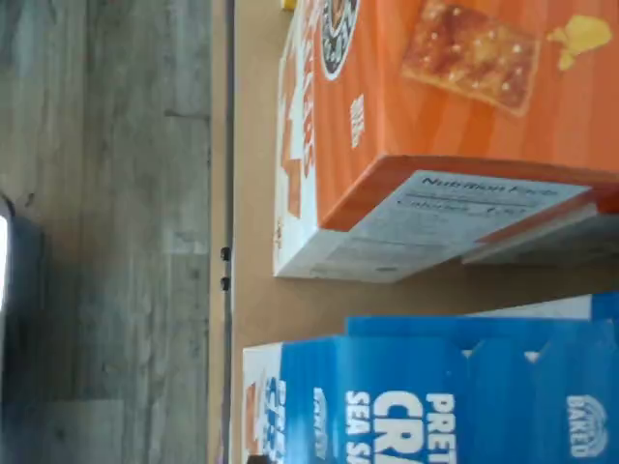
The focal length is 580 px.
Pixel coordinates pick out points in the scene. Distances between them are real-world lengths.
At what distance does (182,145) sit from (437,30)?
988mm

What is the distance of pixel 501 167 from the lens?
147mm

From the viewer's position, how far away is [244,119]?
1.167ft

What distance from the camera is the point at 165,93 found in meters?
1.100

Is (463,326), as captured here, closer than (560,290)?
Yes

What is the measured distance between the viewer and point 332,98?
19.4 centimetres

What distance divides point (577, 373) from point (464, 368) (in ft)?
0.090

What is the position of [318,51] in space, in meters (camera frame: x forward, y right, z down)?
(0.220, 0.000, -0.072)

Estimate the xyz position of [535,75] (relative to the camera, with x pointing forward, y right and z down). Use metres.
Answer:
(0.149, 0.055, -0.042)

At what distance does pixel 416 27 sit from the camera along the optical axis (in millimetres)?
147

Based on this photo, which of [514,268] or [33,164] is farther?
[33,164]

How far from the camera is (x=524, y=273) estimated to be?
1.199 ft

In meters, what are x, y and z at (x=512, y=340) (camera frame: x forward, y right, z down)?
(0.130, 0.043, 0.022)

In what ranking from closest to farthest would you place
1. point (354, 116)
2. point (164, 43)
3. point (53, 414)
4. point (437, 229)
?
point (354, 116) < point (437, 229) < point (53, 414) < point (164, 43)

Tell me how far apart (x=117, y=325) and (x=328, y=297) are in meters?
0.749

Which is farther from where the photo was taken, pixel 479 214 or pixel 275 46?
pixel 275 46

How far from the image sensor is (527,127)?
14.6 cm

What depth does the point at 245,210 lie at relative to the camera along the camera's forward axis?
345mm

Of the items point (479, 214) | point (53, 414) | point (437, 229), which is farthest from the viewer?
point (53, 414)

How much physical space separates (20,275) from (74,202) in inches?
5.90

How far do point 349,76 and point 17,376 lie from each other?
37.78 inches

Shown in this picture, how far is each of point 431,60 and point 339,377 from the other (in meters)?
0.080

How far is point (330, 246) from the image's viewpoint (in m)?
0.244
